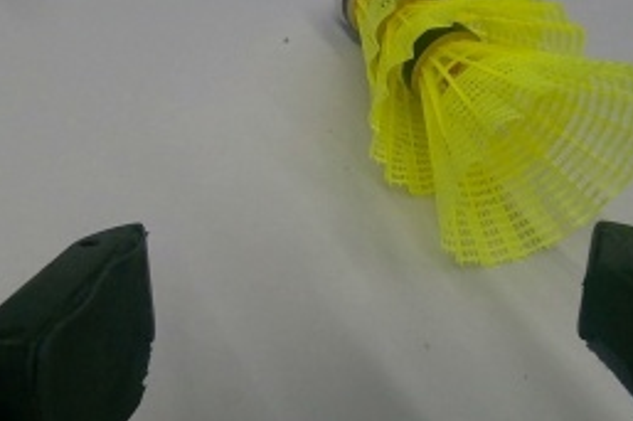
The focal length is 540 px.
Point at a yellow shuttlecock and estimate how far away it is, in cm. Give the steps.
Pixel: (530, 131)
Endpoints: (403, 187), (555, 6)
Span in the image = sqrt((555 - 403)^2 + (187 - 6)^2) = 236 px
Physical span: about 6.7 cm
Depth = focal length * physical span / span in the image = 540 * 6.7 / 236 = 15.3 cm
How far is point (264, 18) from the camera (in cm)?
21.7
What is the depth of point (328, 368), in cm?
12.6
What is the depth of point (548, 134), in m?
0.160
